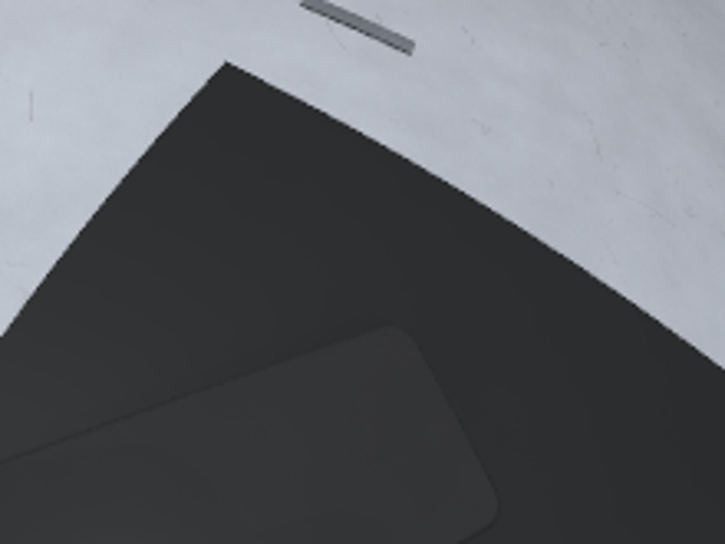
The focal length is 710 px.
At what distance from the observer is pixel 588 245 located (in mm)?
293

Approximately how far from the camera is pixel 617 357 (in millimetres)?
266

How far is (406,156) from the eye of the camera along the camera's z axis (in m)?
0.279

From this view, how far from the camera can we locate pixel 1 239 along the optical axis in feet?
0.654

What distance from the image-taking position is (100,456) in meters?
0.169

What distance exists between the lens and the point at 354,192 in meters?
0.258

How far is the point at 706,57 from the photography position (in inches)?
18.04

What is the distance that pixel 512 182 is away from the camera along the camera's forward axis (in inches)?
11.61
